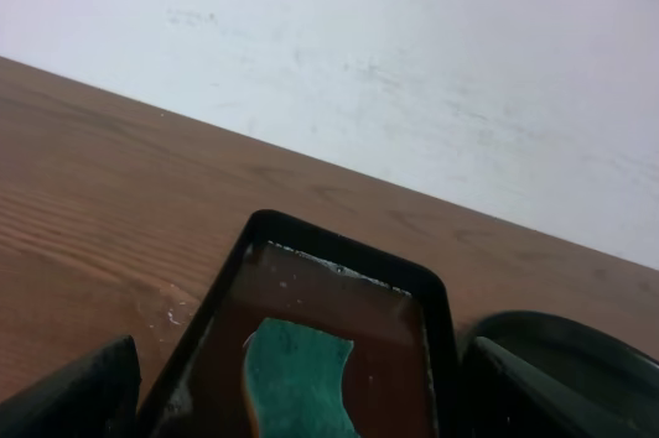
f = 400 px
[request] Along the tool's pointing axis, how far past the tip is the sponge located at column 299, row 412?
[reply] around 3.4 in
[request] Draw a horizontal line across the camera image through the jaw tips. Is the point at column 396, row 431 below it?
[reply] yes
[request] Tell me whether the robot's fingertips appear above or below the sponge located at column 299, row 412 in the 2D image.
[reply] above
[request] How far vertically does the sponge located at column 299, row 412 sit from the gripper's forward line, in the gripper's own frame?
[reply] 5.2 in down
